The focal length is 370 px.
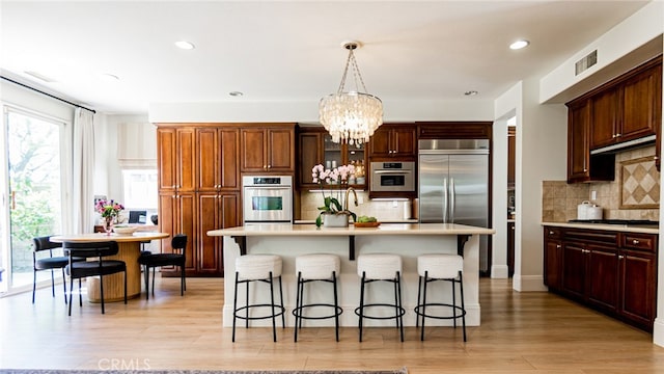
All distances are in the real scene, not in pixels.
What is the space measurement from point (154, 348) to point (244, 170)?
3079mm

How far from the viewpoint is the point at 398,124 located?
5.69 metres

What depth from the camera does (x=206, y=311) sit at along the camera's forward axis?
3.87m

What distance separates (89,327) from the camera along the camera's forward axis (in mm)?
3361

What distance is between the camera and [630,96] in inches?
138

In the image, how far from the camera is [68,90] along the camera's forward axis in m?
4.96

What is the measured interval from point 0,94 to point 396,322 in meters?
5.19

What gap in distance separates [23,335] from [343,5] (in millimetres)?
3761

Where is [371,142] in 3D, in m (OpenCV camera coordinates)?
(0.61, -0.67, 5.72)

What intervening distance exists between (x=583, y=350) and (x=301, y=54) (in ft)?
11.3

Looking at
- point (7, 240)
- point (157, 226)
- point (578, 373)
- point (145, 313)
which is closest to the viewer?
point (578, 373)

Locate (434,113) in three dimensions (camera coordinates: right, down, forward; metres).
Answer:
(1.51, -1.08, 5.53)

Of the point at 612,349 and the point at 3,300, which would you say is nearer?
the point at 612,349

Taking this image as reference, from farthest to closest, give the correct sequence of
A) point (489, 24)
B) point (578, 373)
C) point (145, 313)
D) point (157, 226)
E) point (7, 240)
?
point (157, 226)
point (7, 240)
point (145, 313)
point (489, 24)
point (578, 373)

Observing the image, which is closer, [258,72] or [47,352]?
[47,352]

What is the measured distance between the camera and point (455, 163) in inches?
217

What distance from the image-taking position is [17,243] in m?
4.77

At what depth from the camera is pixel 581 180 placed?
14.2 ft

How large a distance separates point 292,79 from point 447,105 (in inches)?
95.8

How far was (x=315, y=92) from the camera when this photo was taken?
16.7ft

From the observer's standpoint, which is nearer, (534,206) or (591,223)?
(591,223)

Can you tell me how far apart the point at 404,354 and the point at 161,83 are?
411 cm

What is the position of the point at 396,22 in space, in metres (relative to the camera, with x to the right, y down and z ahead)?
(0.52, -1.32, 3.00)
